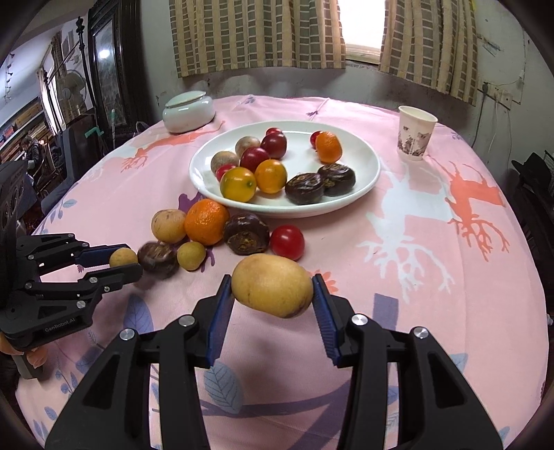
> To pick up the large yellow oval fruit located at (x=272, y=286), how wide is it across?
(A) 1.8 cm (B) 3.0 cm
B
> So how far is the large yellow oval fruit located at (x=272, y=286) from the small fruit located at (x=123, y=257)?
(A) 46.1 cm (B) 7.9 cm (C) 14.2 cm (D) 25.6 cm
C
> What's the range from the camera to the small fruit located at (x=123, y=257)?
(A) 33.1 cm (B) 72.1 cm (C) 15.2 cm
C
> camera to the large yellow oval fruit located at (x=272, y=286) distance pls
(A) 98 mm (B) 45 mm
A
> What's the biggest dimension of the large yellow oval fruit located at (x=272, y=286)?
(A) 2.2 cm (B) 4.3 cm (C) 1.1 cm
B
